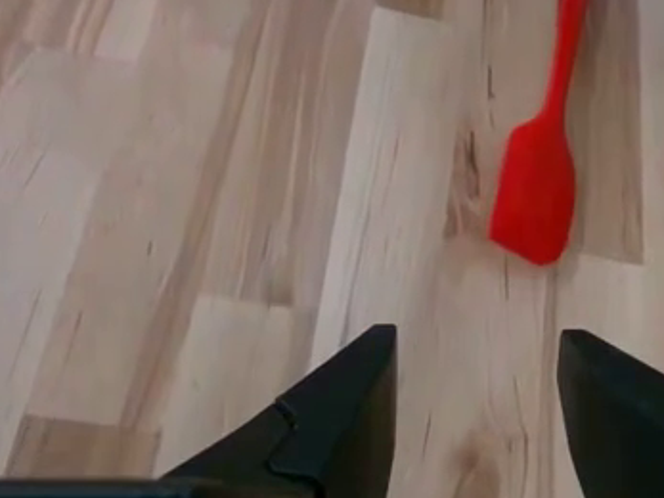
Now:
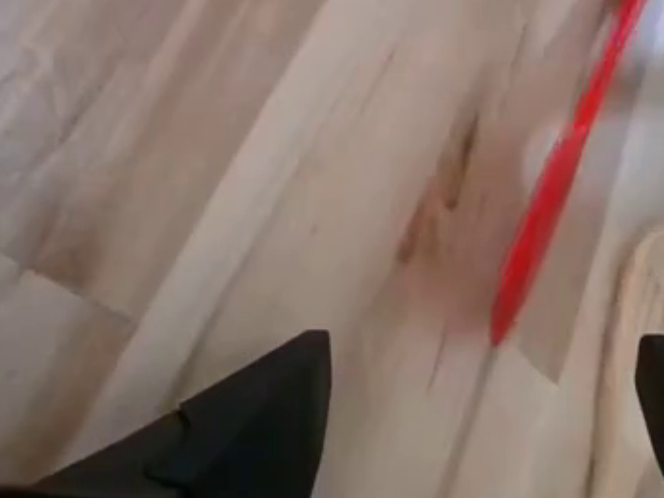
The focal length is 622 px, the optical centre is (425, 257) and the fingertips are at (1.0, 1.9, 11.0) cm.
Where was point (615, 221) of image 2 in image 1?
[652, 131]
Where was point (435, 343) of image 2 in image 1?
[499, 274]
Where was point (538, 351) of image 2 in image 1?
[609, 248]
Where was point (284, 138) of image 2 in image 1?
[352, 211]
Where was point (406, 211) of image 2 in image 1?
[441, 212]
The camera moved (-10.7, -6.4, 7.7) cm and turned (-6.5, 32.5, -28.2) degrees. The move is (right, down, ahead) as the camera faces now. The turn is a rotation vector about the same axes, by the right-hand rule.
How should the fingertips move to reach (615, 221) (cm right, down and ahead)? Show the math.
Match in image 1: (652, 131)
Lens distortion: small
With the camera's turn undone = (652, 131) rotated by (6.5, -32.5, 28.2) degrees = (351, 101)
Parallax in x = 351 − 615 = -264 px
Pixels from centre = 351 − 425 = -74 px
Depth = (focal length × move right − pixels from centre × move ahead) ÷ parallax = (622 × (-10.7) − (-74) × 7.7) ÷ (-264) = (-6655.4 − (-569.8)) ÷ (-264) = -6085.6 ÷ (-264) = 23.1 cm
Right of the camera = (x − centre x) × depth ÷ focal length = (615 − 425) × 23.1 ÷ 622 = 7.1 cm
Down from the camera = (y − centre y) × depth ÷ focal length = (221 − 257) × 23.1 ÷ 622 = -1.3 cm
Offset = (right, down, depth) − fingertips = (7.1, -1.3, 23.1) − (1.0, 1.9, 11.0) = (6.1, -3.2, 12.1) cm
Between the fingers? no
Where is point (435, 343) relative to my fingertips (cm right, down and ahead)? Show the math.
Match in image 1: (499, 274)
Lens distortion: small
With the camera's turn undone = (499, 274) rotated by (6.5, -32.5, 28.2) degrees = (140, 145)
Parallax in x = 140 − 435 = -295 px
Pixels from centre = 140 − 425 = -285 px
Depth = (focal length × move right − pixels from centre × move ahead) ÷ parallax = (622 × (-10.7) − (-285) × 7.7) ÷ (-295) = (-6655.4 − (-2194.5)) ÷ (-295) = -4460.9 ÷ (-295) = 15.1 cm
Right of the camera = (x − centre x) × depth ÷ focal length = (435 − 425) × 15.1 ÷ 622 = 0.2 cm
Down from the camera = (y − centre y) × depth ÷ focal length = (343 − 257) × 15.1 ÷ 622 = 2.1 cm
Offset = (right, down, depth) − fingertips = (0.2, 2.1, 15.1) − (1.0, 1.9, 11.0) = (-0.8, 0.2, 4.1) cm
Between the fingers? no
